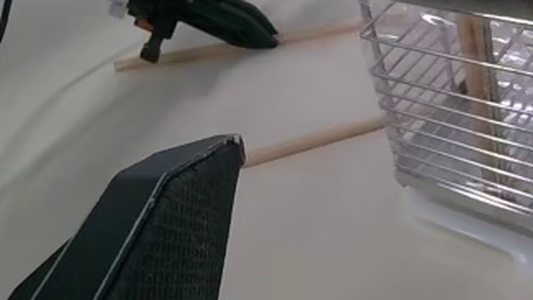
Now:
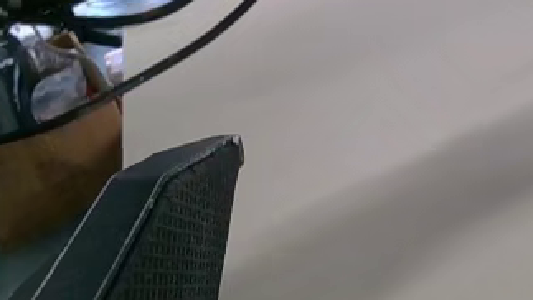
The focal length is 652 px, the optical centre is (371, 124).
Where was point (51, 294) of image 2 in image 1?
on the gripper
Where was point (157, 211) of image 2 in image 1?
on the gripper
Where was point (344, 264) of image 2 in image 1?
hidden
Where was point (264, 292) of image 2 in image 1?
out of view
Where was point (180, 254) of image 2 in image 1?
on the gripper
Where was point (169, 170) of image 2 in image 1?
on the gripper
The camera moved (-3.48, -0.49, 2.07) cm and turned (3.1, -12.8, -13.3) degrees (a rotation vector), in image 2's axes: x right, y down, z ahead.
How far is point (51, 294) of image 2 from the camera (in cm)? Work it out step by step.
Match in image 1: it moves with the camera, so can't triangulate
Depth by eye ≈ 6.0 cm
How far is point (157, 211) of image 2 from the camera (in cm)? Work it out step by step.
Match in image 1: it moves with the camera, so can't triangulate
Depth by eye ≈ 7.0 cm
